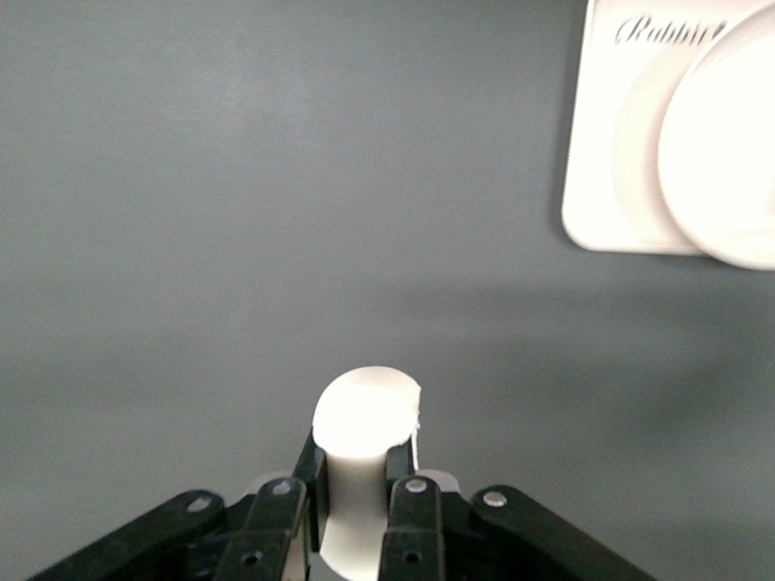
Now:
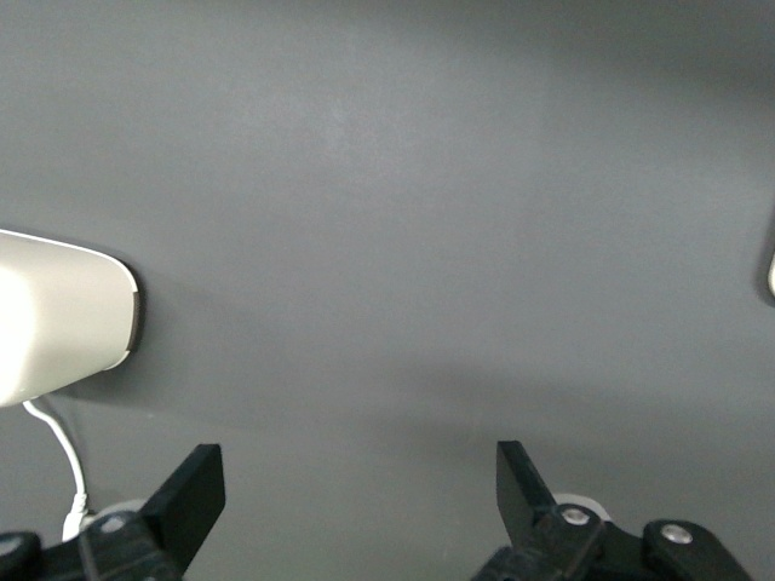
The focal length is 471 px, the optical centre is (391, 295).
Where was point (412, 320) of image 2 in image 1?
[144, 328]
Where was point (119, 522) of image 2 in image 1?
on the gripper
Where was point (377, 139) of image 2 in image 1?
[33, 102]
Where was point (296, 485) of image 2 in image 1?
[61, 539]
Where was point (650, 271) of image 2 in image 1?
[421, 226]
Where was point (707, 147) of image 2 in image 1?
[462, 57]
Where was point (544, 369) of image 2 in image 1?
[318, 362]
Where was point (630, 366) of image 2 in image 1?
[419, 343]
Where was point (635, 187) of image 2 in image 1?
[381, 121]
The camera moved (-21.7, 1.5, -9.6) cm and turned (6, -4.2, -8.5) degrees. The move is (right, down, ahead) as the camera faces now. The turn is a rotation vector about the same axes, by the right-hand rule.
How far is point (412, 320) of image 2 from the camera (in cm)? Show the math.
Same point in image 1: (144, 328)
Lens distortion: small
With the camera's turn undone = (144, 328) rotated by (-6, 4.2, 8.5) degrees = (179, 342)
Disparity in x = 179 - 412 = -233 px
Pixels from centre = 179 - 391 = -212 px
Depth = (focal length · move right - pixels from centre · move ahead) / disparity = (471 · (-21.7) - (-212) · (-9.6)) / (-233) = (-10220.7 - 2035.2) / (-233) = -12255.9 / (-233) = 52.6 cm
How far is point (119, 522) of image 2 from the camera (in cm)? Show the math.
Same point in image 1: it moves with the camera, so can't triangulate
Depth by eye ≈ 10.6 cm
